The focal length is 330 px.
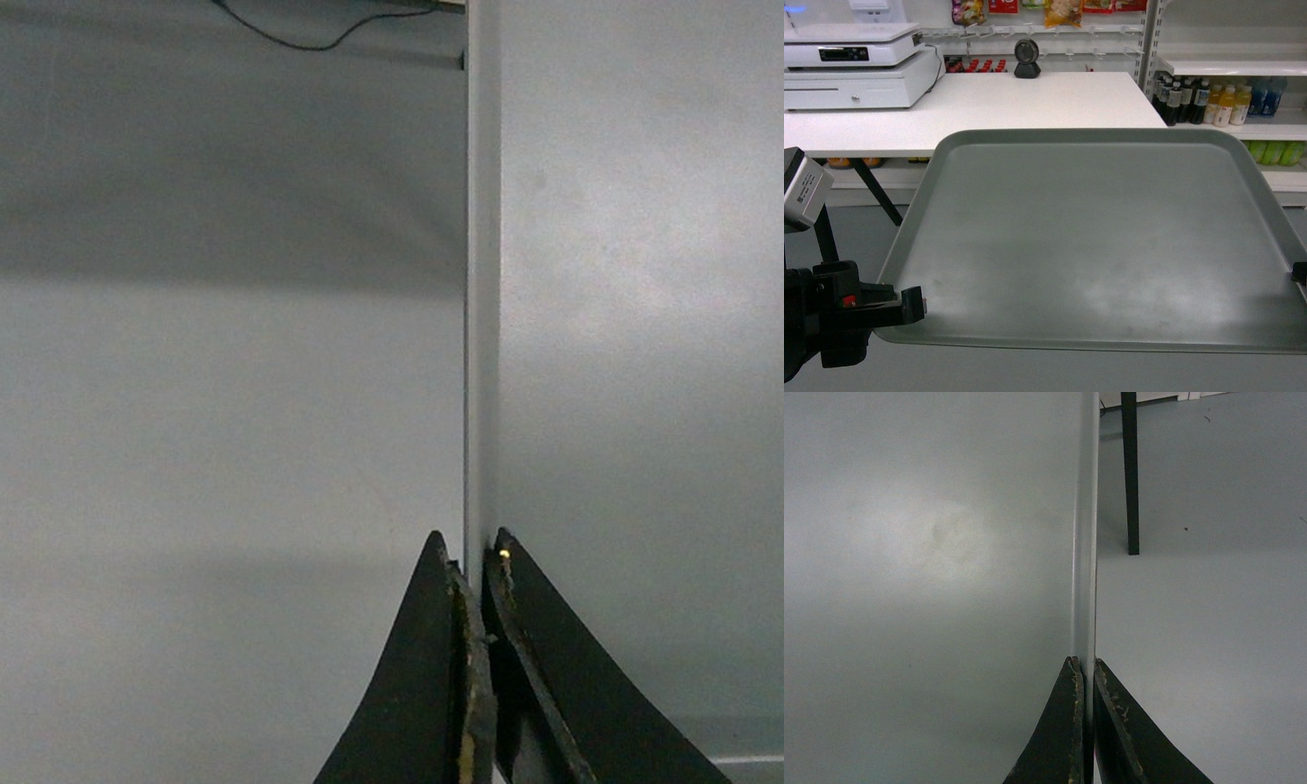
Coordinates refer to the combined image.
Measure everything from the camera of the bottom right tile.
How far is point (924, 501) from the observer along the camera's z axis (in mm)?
127

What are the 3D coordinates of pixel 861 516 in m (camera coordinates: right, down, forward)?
(-0.077, -0.032, 0.133)

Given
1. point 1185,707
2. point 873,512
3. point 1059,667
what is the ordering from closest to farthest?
point 1059,667, point 873,512, point 1185,707

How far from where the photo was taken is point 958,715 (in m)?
0.112

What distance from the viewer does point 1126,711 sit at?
0.240 ft

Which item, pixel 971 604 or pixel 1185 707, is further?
pixel 1185 707

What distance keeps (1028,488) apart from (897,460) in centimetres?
5.9

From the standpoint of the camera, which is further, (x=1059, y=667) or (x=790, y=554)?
(x=790, y=554)

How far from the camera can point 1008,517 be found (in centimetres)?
11.9

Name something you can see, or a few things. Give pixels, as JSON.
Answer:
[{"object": "dark table leg", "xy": [1130, 474]}]

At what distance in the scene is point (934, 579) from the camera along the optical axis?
0.121m

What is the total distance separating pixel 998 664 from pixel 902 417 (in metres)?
0.111

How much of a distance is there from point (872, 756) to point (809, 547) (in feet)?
0.292

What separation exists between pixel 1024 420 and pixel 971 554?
56 mm

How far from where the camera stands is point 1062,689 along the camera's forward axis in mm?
80

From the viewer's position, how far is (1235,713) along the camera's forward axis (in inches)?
33.65

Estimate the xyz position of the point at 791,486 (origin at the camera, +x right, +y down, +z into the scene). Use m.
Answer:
(-0.116, -0.048, 0.145)

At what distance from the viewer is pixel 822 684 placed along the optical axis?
127mm
